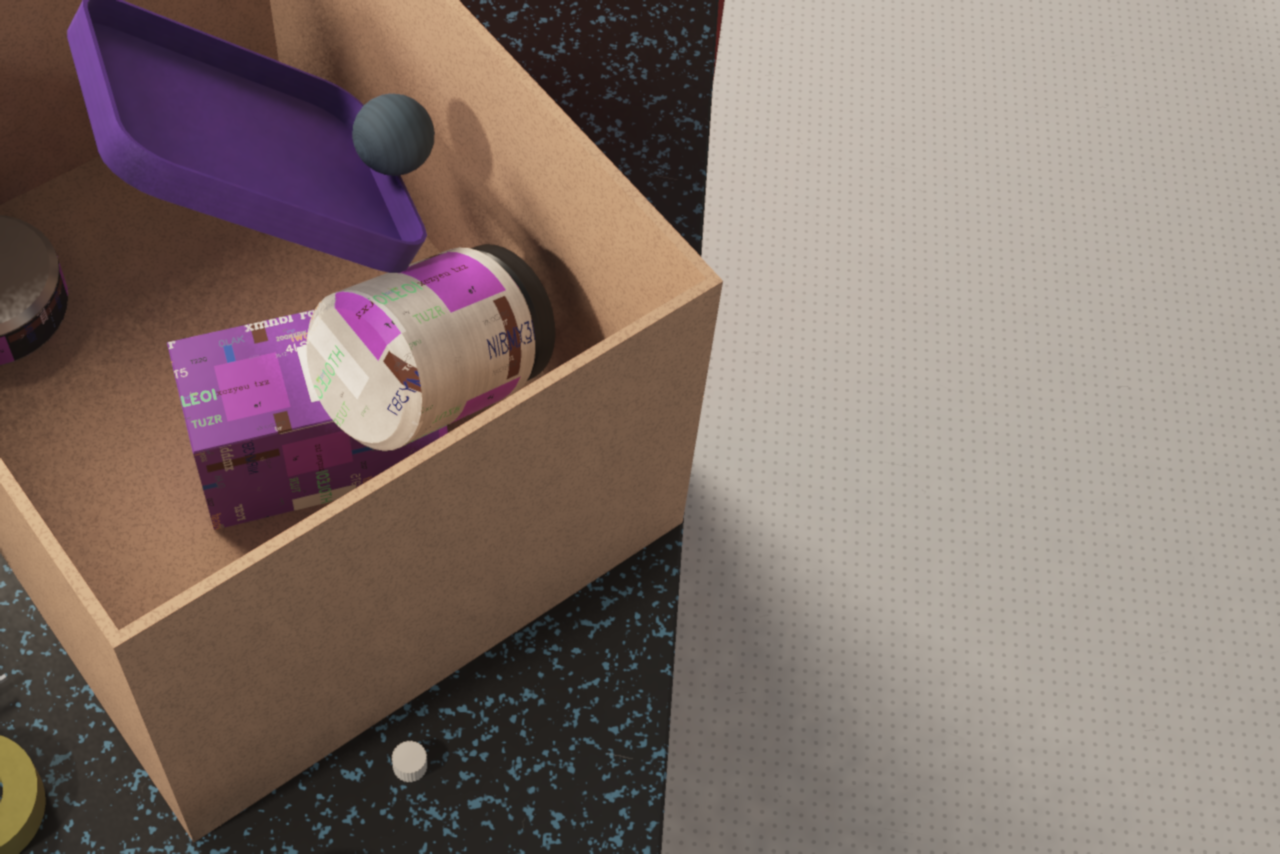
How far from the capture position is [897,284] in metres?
2.045

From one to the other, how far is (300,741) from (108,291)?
12.34 inches

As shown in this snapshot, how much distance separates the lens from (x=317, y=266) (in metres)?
1.083

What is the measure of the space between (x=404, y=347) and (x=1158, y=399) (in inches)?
51.53

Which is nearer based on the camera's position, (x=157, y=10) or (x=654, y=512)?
(x=654, y=512)

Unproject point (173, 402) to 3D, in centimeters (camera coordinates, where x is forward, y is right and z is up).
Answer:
(102.9, -25.5, 1.3)

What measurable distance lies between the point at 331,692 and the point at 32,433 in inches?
10.11

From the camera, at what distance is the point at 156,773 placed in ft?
2.858

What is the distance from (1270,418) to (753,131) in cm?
64.8

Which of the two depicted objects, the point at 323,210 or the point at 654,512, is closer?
the point at 323,210

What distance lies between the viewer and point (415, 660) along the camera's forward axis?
0.916 meters

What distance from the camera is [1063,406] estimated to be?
197.5cm

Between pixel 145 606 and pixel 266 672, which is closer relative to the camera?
pixel 266 672

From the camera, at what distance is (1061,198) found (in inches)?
83.59

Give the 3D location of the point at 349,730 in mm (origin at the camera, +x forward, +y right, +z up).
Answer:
(927, -143, -149)

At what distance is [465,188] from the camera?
100.8cm

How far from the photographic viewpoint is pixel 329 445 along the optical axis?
37.60 inches
